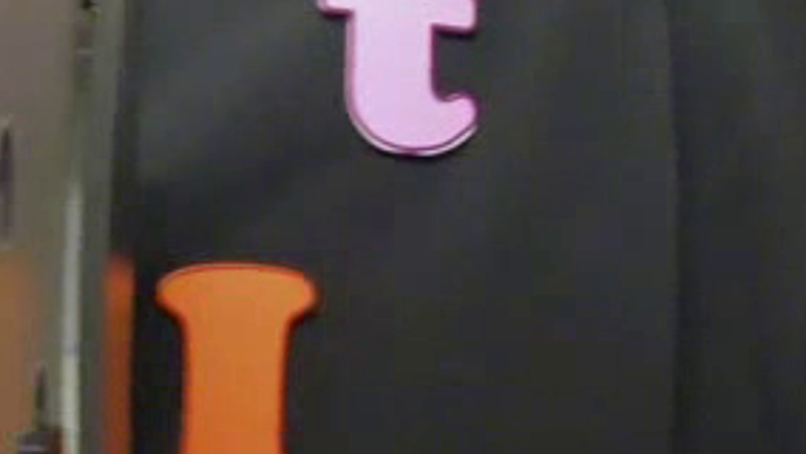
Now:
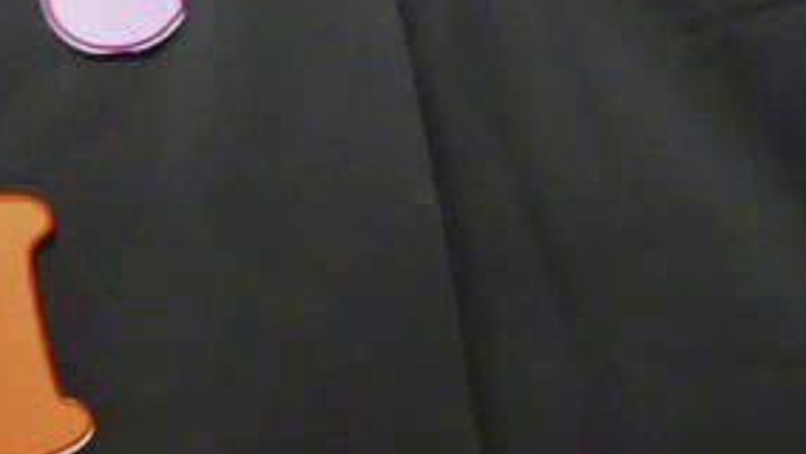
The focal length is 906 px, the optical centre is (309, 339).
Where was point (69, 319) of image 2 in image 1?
[309, 392]
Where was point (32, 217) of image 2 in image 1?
[299, 292]
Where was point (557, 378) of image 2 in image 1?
out of view
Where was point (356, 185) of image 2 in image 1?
[606, 319]
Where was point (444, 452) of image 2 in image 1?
out of view
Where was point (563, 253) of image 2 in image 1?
[784, 421]
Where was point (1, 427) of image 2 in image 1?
out of view
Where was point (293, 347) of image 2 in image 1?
out of view
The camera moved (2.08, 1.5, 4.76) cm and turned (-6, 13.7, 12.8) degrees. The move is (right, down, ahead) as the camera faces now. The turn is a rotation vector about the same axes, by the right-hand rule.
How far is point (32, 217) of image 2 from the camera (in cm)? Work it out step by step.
Match in image 1: (299, 292)
Lens distortion: too large to triangulate
Estimated depth ~ 94.7 cm
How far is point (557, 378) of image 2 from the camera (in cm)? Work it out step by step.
Match in image 1: out of view, so can't triangulate
Estimated depth ~ 106.0 cm
